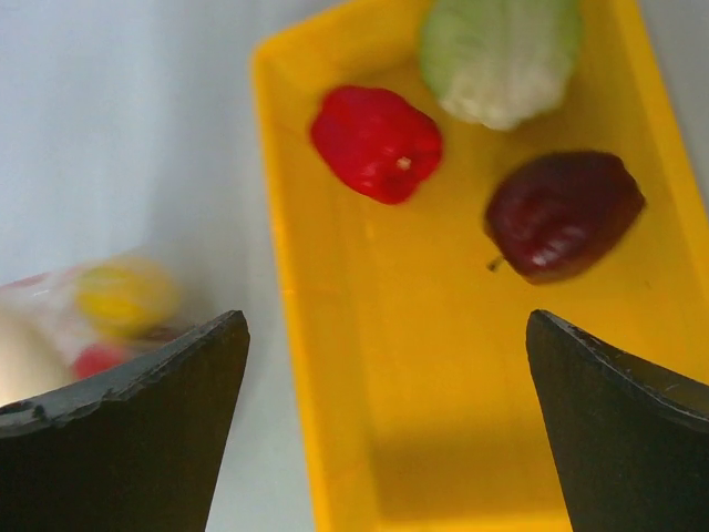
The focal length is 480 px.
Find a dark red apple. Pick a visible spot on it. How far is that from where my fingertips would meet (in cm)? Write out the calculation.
Where the fingertips would meet: at (386, 323), depth ≈ 14.9 cm
Dark red apple: at (568, 202), depth ≈ 25.0 cm
Forward = object depth - fingertip depth = 25.0 - 14.9 = 10.1 cm
Right of the fingertips ≈ 9.6 cm
Down from the fingertips ≈ -5.2 cm
Straight-line distance = sqrt(forward^2 + right^2 + down^2) = sqrt(10.1^2 + 9.6^2 + (-5.2)^2) = 14.9 cm
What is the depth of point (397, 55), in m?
0.364
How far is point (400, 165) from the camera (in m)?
0.309
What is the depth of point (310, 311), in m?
0.318
